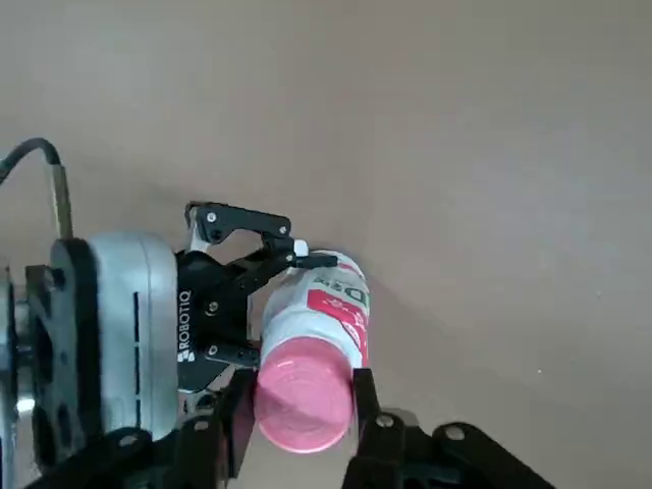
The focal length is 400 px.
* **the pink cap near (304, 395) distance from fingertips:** 0.010 metres
